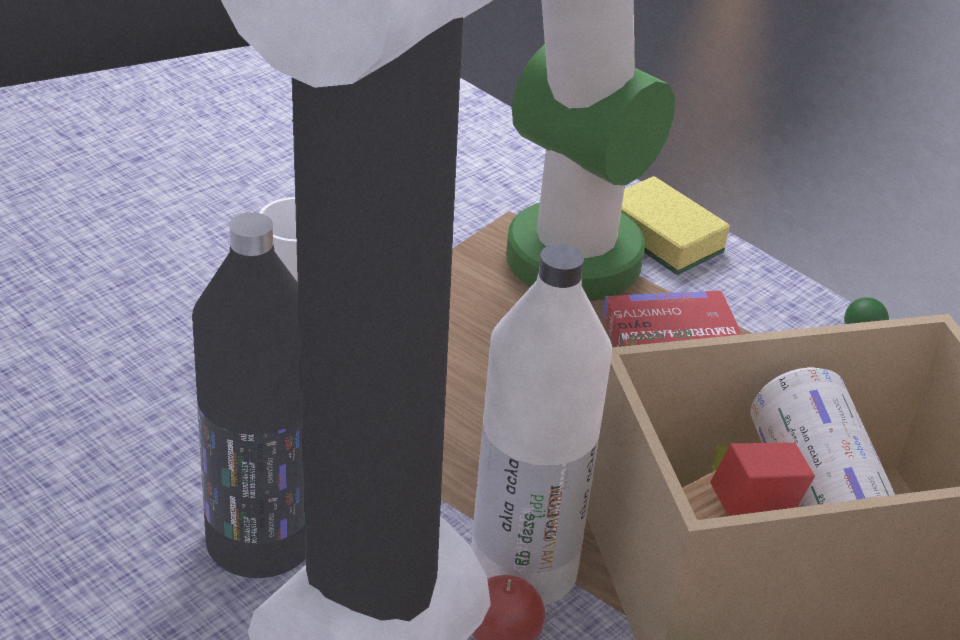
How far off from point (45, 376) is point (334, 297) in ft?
2.22

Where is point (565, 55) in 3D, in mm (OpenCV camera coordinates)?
(77, -238, 1382)

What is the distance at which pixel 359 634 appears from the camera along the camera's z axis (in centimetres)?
93.1

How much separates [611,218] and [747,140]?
166.5 centimetres

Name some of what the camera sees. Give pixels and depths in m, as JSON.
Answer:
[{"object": "sponge", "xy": [674, 225], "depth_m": 1.588}, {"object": "bottle", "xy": [250, 407], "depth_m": 1.109}]

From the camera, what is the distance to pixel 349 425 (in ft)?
2.78

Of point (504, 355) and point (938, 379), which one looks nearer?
point (504, 355)

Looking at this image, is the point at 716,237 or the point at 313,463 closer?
the point at 313,463

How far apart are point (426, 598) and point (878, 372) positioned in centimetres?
50.7

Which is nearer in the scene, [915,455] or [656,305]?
[915,455]

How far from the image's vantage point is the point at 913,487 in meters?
1.34

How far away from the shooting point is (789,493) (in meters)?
1.14

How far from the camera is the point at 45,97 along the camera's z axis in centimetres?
177.0

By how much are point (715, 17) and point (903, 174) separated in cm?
69.8

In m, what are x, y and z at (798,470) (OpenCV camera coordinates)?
(0.235, 0.111, 1.133)

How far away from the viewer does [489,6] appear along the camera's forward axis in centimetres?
349.7

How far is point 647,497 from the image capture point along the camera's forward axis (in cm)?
113.7

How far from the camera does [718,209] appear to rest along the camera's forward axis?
2.90 meters
